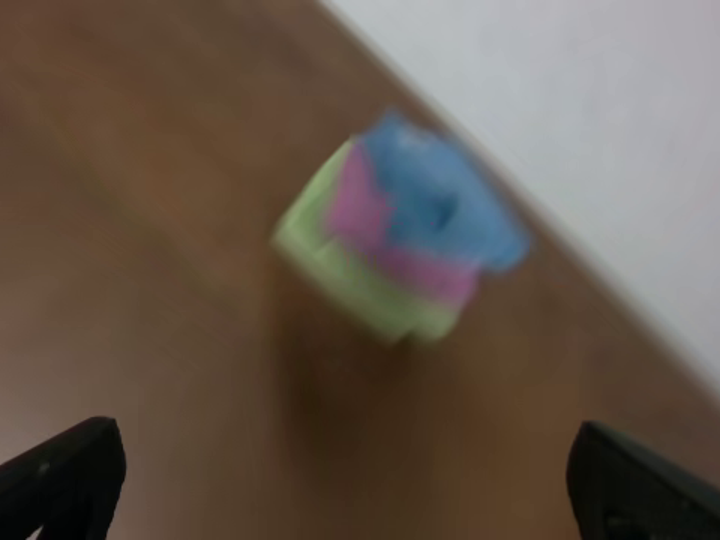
### Please report the distance between the lens and the surface at (444, 99). I need it in centimetres. Roughly is fine. Tell me briefly.
About 61 centimeters.

### ok so the surface at (252, 348) and the surface at (74, 414), which one is further away from the camera in this shot
Tell me briefly.
The surface at (252, 348) is more distant.

### Please compute the straight-line distance between the surface at (297, 78) and the surface at (252, 348). I need it in centimetres. Roughly is fine. Tell me briefly.
30 centimeters

### Say the depth of the surface at (396, 47). I need it in centimetres. Roughly is fine. Tell me briefly.
Maybe 59 centimeters.

### Tell me the distance between the camera and the surface at (33, 389). I need it in centimetres. Roughly is fine. Tell me briefly.
Close to 33 centimeters.

### Could you work out the distance between the surface at (444, 99) and the surface at (396, 47) (centimetres)? Roughly is fine. Tell me briefly.
About 9 centimeters.

### depth of the surface at (437, 468)
I need it in centimetres. Roughly is fine. Tell me briefly.
It's roughly 44 centimeters from the lens.

### What's the distance between the surface at (33, 389) and the surface at (437, 468) (centimetres)? Roughly is fine. Tell me briefly.
It's about 33 centimeters.

